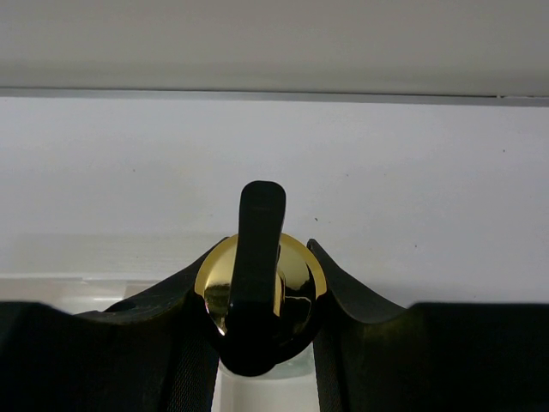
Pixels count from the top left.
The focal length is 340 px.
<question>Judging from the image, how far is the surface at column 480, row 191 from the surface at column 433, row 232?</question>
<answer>About 7.8cm.</answer>
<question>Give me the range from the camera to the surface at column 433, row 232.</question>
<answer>Approximately 36.4cm.</answer>
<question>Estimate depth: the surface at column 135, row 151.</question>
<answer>Depth: 40.9cm.</answer>
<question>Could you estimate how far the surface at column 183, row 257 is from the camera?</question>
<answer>Its depth is about 36.0cm.</answer>
